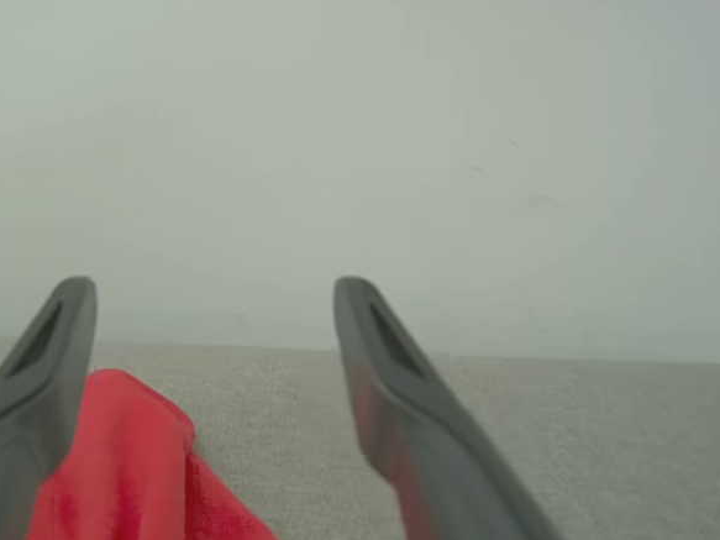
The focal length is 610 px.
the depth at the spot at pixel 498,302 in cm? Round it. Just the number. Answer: 61
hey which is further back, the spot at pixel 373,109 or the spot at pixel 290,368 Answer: spot at pixel 373,109
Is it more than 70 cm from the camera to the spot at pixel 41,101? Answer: No
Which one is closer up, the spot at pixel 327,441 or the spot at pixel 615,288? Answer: spot at pixel 327,441
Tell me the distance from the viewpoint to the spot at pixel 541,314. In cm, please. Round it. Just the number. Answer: 62
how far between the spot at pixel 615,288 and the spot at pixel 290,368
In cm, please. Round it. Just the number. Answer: 34
